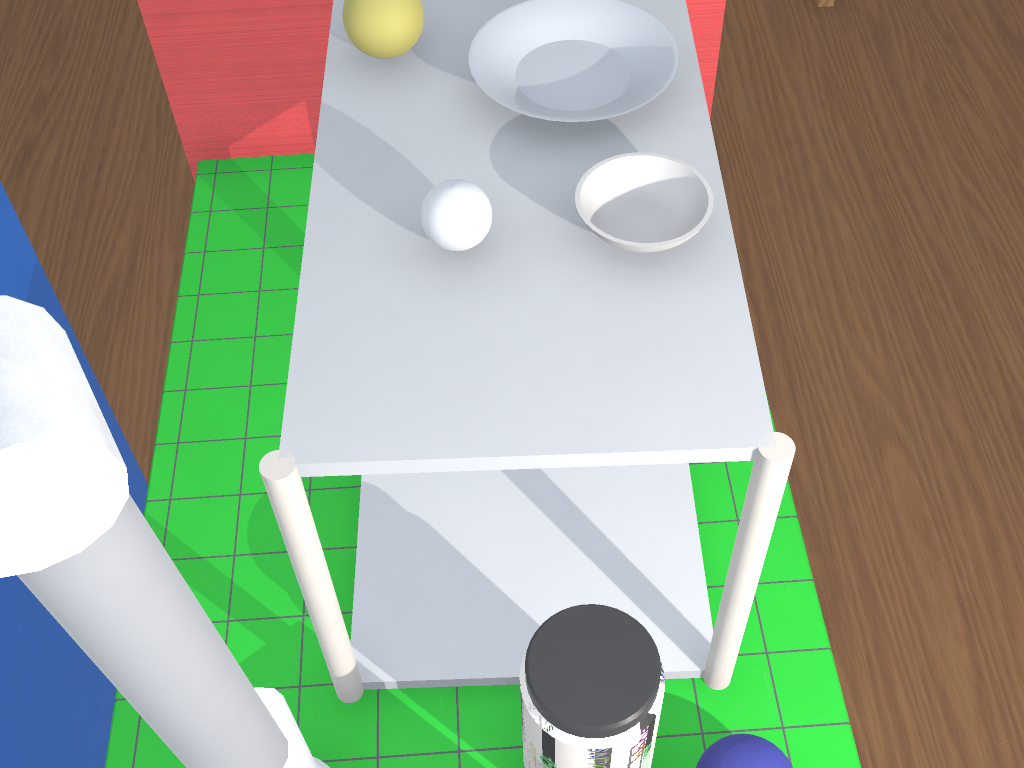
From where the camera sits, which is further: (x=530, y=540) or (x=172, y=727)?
(x=530, y=540)

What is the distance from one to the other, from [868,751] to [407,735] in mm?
1034

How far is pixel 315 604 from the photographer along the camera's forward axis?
717mm

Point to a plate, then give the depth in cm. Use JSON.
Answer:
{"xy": [573, 59], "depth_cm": 82.0}

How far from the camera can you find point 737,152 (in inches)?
95.55

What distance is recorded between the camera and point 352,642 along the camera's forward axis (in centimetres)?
84.9

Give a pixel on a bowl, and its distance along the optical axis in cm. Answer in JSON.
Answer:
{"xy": [644, 201], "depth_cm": 72.8}

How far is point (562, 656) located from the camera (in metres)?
0.690

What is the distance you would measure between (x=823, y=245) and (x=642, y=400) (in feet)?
5.652

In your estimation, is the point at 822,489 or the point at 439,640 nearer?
the point at 439,640

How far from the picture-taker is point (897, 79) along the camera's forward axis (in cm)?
256.3

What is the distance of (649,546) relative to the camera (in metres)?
0.892

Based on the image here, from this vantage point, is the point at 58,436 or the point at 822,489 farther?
the point at 822,489

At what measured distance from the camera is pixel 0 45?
107.46 inches

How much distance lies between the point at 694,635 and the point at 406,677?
0.686 feet

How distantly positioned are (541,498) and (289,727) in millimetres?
300

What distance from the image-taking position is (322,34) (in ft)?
3.596

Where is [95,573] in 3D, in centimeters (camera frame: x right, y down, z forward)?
(-15.9, 7.2, 44.6)

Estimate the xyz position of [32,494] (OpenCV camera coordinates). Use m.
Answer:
(-0.157, 0.036, 0.384)
